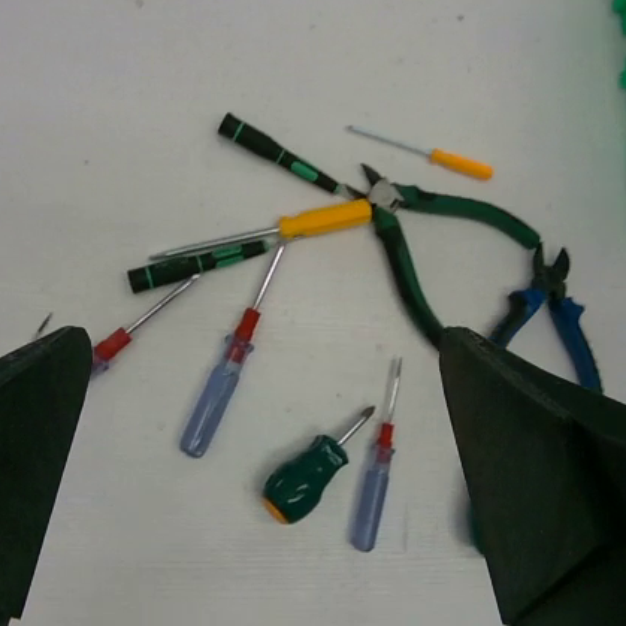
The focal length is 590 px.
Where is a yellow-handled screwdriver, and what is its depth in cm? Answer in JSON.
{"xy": [344, 215], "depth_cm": 41.3}
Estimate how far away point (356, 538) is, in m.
0.384
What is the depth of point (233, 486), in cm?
38.2
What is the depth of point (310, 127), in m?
0.437
